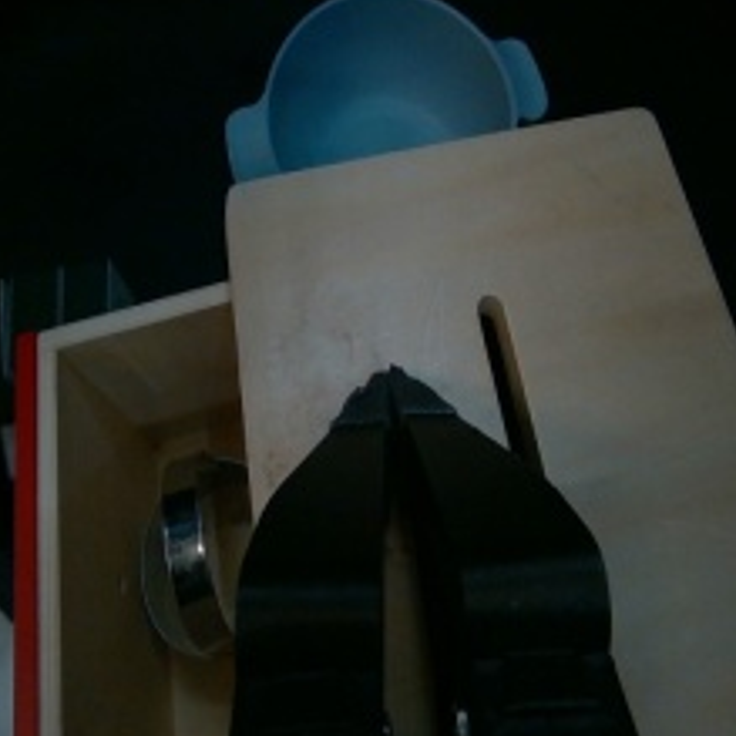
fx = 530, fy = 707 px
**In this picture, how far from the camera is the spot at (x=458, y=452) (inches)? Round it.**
roughly 4 inches

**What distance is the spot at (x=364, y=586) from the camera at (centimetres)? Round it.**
roughly 7 centimetres

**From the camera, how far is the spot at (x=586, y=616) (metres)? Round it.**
roughly 0.07 metres

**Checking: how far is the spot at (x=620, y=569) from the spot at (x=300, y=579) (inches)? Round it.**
roughly 4 inches

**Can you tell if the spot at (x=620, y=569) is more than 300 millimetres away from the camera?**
no

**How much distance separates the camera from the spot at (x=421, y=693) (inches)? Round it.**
roughly 5 inches

